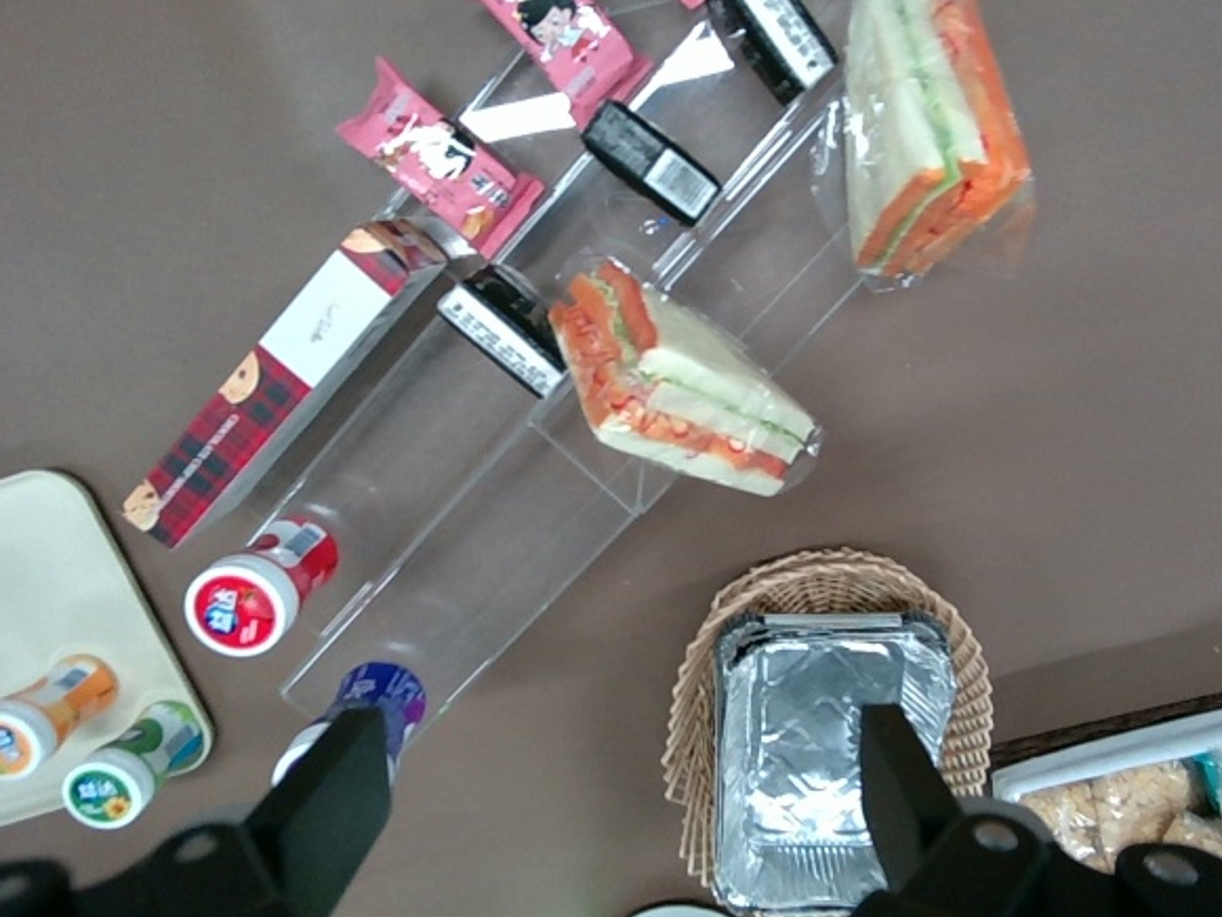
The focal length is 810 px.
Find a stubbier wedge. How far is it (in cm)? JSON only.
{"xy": [674, 379], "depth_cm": 33.0}
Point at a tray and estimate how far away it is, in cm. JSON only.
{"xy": [64, 562], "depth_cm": 61.7}
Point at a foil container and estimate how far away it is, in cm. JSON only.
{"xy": [831, 737], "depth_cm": 59.5}
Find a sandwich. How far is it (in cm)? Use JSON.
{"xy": [926, 106], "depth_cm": 32.1}
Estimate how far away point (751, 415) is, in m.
0.380
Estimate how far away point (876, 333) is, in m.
0.573
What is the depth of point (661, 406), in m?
0.335
